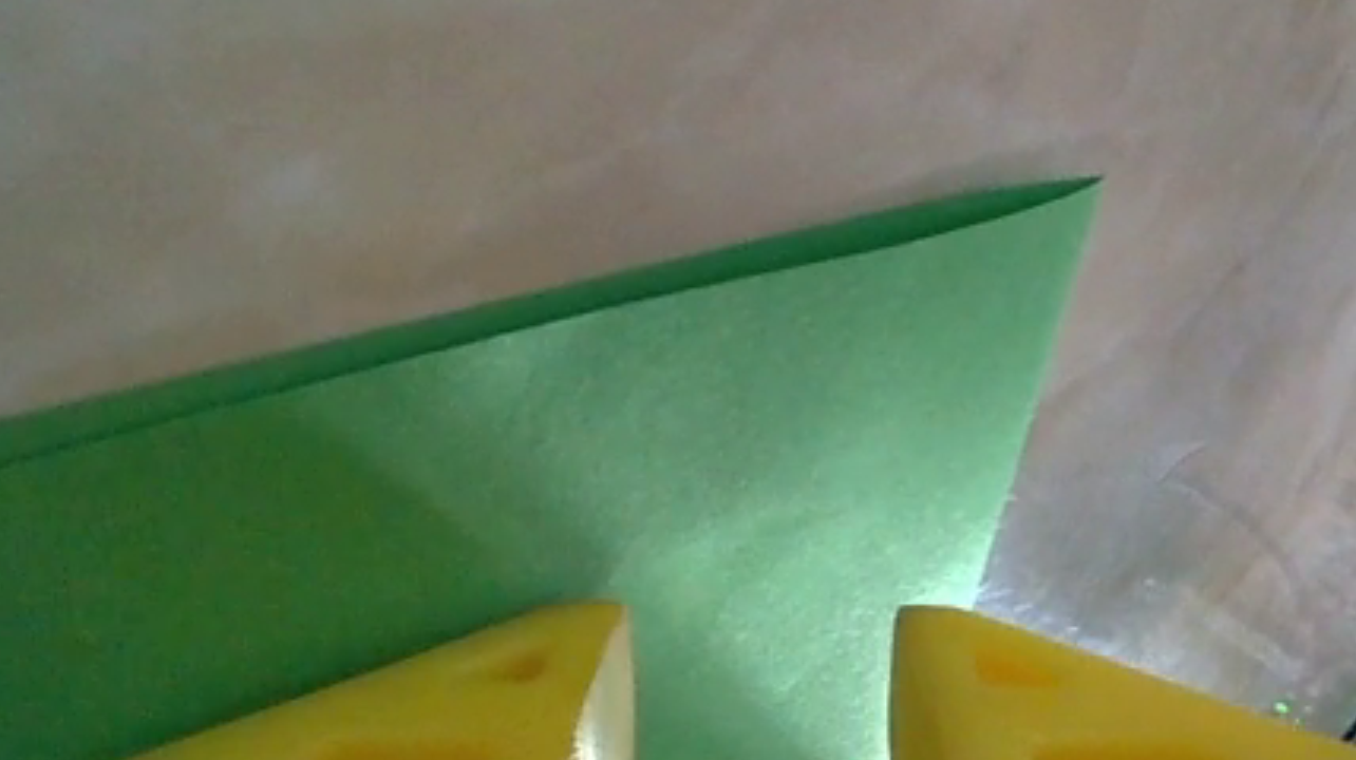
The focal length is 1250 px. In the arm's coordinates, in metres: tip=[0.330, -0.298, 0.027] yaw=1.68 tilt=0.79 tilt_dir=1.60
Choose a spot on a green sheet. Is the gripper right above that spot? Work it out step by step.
Green sheet: at (755, 438)
Going straight down, the gripper lands at: (671, 591)
Gap right in the picture: about 0.008 m
Gap up in the picture: about 0.011 m
Picture right, in the arm's axes = (cos(yaw), sin(yaw)) = (cos(1.68), sin(1.68)) = (-0.109, 0.994)
Picture up, in the arm's axes = (-sin(yaw), cos(yaw)) = (-0.994, -0.109)
Move = gap right * picture right + gap up * picture up = 0.008 * (-0.109, 0.994) + 0.011 * (-0.994, -0.109) = (-0.012, 0.007) m
Goal = tip + move = (0.330, -0.298) + (-0.012, 0.007) = (0.318, -0.291) m
Distance to move = sqrt((-0.012)^2 + 0.007^2) = 0.014 m
Lined up (within 0.02 m)? 0.014 < 0.02, so yes
